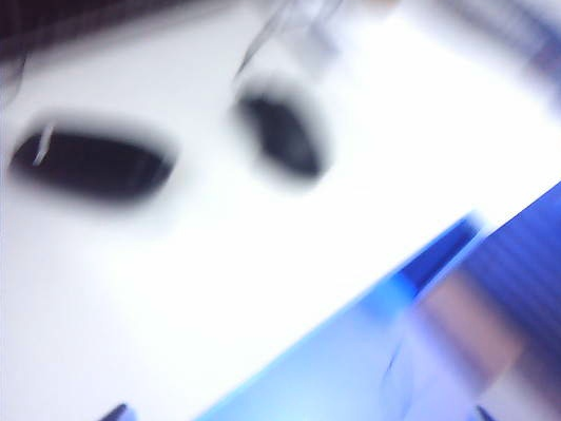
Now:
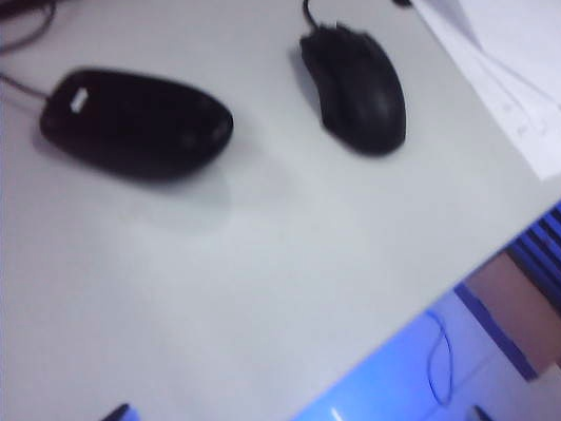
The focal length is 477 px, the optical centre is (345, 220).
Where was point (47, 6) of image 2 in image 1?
[18, 61]
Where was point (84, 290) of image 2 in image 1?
[49, 292]
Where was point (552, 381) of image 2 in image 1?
[501, 392]
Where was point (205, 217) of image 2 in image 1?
[155, 231]
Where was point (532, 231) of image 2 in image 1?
[475, 255]
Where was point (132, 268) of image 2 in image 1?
[91, 273]
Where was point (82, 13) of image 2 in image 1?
[48, 62]
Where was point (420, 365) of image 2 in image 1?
[374, 386]
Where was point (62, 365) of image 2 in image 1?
[31, 353]
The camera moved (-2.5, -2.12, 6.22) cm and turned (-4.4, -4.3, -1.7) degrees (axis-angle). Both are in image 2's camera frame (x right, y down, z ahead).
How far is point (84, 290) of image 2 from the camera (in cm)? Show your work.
Match in image 1: (49, 292)
Lens distortion: small
Without the rotation = (49, 292) rotated by (4.4, 4.3, 1.7) degrees = (97, 245)
Disparity in y = 245 - 290 = -45 px
Pixels from centre = 245 - 220 = 25 px
Depth = (focal length × move down - pixels from centre × move ahead) / disparity = (477 × (-2.12) - 25 × 6.22) / (-45) = (-1011.24 - 155.5) / (-45) = -1166.74 / (-45) = 25.9 cm
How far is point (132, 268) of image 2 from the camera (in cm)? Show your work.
Match in image 1: (91, 273)
Lens distortion: small
Without the rotation = (91, 273) rotated by (4.4, 4.3, 1.7) degrees = (136, 228)
Disparity in y = 228 - 268 = -40 px
Pixels from centre = 228 - 220 = 8 px
Depth = (focal length × move down - pixels from centre × move ahead) / disparity = (477 × (-2.12) - 8 × 6.22) / (-40) = (-1011.24 - 49.76) / (-40) = -1061 / (-40) = 26.5 cm
